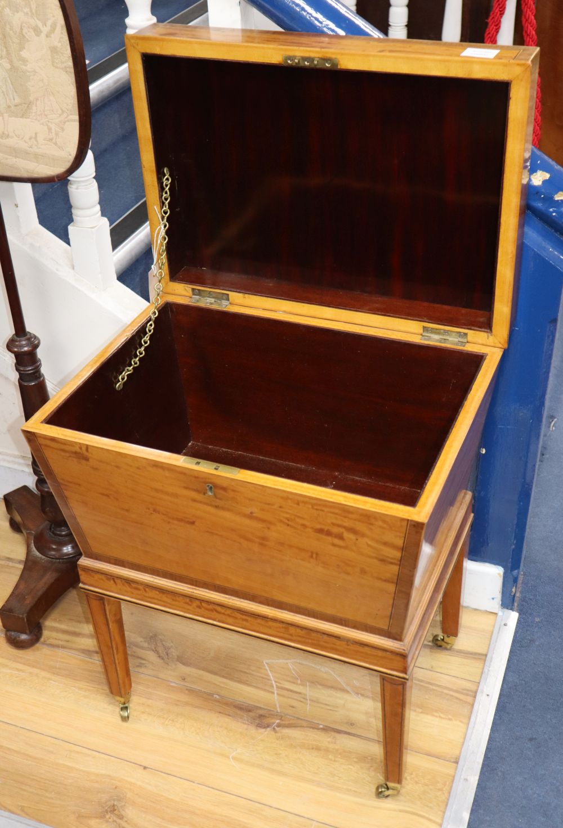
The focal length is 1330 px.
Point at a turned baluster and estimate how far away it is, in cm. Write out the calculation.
Position in the image: (89, 228)
Endpoints: (88, 152), (99, 287)
Size in pixels = sqrt((99 - 88)^2 + (287 - 152)^2) = 135 px
Actual size: about 24.2 cm
Depth = focal length * actual size / size in pixels = 1330 * 24.2 / 135 = 238.4 cm
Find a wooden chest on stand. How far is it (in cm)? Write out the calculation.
Position in the image: (303, 345)
Endpoints: (124, 715), (361, 37)
Size in pixels = sqrt((361 - 124)^2 + (715 - 37)^2) = 718 px
Actual size: about 109.1 cm
Depth = focal length * actual size / size in pixels = 1330 * 109.1 / 718 = 202.1 cm
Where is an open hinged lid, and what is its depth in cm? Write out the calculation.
Position in the image: (339, 175)
Endpoints: (137, 122), (518, 221)
Size in pixels = sqrt((518 - 137)^2 + (221 - 122)^2) = 394 px
Actual size: about 59.7 cm
Depth = focal length * actual size / size in pixels = 1330 * 59.7 / 394 = 201.5 cm
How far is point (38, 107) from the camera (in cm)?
194.7
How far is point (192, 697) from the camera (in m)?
2.310
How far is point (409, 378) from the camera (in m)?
2.076
